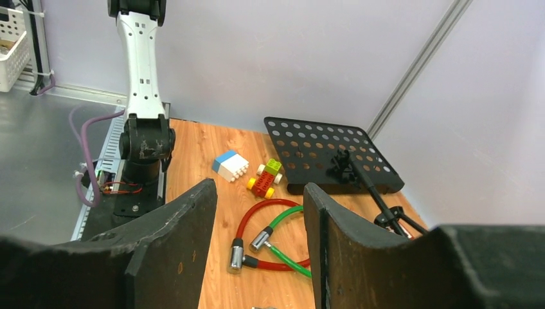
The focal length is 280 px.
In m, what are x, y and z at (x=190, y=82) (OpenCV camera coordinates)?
(-0.224, -0.199, 0.779)

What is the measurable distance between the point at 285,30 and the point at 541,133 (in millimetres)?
637

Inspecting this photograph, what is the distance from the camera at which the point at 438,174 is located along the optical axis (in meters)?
0.796

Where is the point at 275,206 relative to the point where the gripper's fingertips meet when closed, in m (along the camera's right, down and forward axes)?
(0.019, 0.105, 0.489)

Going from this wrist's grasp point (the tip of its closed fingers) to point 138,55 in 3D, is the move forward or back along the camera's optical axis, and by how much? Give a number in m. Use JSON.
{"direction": "forward", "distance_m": 0.324}

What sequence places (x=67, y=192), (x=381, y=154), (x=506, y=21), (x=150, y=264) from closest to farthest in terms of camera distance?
(x=150, y=264) → (x=67, y=192) → (x=506, y=21) → (x=381, y=154)

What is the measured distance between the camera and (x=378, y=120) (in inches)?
39.88

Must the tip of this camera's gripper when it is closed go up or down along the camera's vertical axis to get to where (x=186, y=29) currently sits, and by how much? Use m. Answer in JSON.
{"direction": "up", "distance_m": 0.327}

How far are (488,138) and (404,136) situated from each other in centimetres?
25.6

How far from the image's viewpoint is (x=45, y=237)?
1.367ft

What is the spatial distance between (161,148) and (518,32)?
2.801 feet

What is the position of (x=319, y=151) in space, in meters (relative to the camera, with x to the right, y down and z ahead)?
(0.145, -0.004, 0.799)

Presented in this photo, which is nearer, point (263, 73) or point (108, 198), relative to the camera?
point (108, 198)

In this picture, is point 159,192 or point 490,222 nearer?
point 159,192

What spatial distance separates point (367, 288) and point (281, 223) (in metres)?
0.566

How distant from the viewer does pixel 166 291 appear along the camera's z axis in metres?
0.079

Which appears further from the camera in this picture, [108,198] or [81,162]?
[81,162]

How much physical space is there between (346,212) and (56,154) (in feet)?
2.070

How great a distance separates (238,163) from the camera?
66.0cm

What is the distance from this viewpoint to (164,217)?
0.301 ft

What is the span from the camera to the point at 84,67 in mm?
691

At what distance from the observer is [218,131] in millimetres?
787

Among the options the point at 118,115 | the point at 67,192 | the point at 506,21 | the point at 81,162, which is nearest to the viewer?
the point at 67,192

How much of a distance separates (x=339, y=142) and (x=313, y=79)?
0.213 meters

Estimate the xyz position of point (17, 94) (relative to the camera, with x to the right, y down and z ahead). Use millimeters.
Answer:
(-579, -134, 626)

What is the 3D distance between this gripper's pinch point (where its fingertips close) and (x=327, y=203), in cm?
5.2

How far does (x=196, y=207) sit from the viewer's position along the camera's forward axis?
109 millimetres
